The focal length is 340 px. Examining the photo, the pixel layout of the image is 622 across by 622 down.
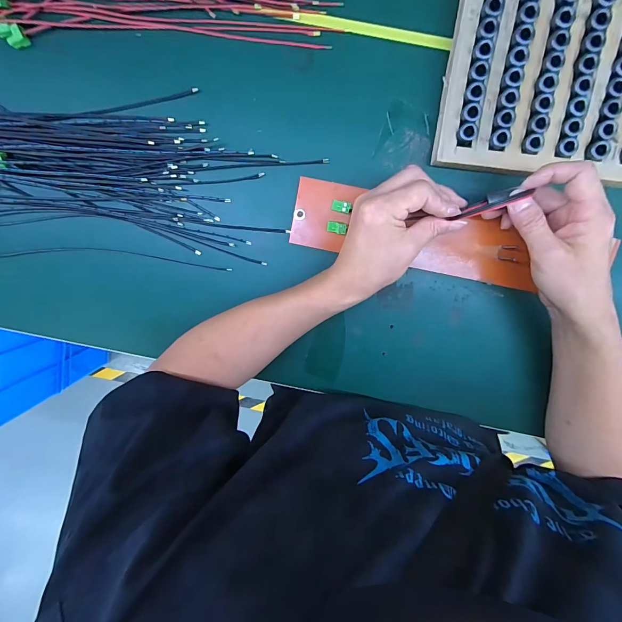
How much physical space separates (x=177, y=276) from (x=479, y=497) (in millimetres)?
381

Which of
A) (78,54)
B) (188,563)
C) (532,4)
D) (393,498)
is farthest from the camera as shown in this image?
(78,54)

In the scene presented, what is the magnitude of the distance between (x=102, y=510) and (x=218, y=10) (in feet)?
1.478

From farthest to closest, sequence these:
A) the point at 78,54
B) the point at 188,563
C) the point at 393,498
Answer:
the point at 78,54
the point at 393,498
the point at 188,563

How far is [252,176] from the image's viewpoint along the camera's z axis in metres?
0.373

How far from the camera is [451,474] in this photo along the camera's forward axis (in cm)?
28.1

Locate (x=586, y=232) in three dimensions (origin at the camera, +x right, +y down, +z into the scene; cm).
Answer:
(23.0, -6.6, 28.3)

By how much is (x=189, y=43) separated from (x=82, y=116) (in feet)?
0.463

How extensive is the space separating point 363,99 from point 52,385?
3.584 feet

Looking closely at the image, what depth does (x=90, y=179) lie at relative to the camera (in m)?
0.377

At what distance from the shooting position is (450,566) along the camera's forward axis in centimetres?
19.5

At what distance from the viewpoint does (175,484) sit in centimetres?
23.2

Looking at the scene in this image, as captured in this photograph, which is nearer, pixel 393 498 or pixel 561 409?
pixel 393 498

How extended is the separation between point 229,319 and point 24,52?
0.355 meters

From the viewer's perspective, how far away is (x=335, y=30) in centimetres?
34.2

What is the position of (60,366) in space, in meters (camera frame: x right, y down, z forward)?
(-0.727, 0.160, 0.980)

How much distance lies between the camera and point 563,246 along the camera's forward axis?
0.971ft

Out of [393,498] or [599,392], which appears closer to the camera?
[393,498]

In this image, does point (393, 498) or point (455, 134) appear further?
point (455, 134)

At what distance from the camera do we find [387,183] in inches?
12.14

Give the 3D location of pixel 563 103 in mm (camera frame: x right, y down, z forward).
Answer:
(239, -197, 320)

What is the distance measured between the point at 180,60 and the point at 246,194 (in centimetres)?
14.7

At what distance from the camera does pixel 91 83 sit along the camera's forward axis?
359 millimetres
